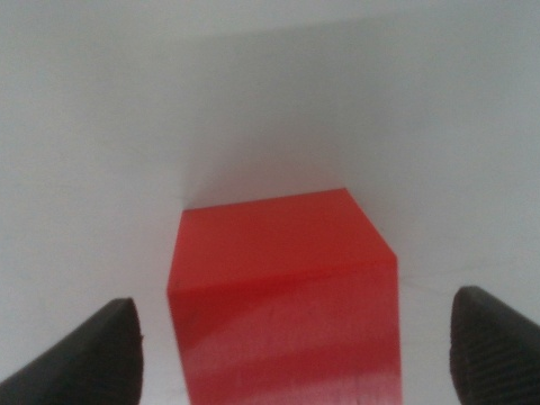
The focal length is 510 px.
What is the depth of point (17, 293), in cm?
15.8
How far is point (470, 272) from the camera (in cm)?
17.5
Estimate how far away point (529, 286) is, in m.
0.18
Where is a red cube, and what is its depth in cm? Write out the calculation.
Pixel: (282, 285)
Edge pixels: (170, 302), (396, 295)
Size in the image = sqrt((396 - 170)^2 + (302 - 295)^2) = 226 px
Physical size ≈ 5.0 cm
Depth = focal length * physical size / size in the image = 510 * 5.0 / 226 = 11.3 cm
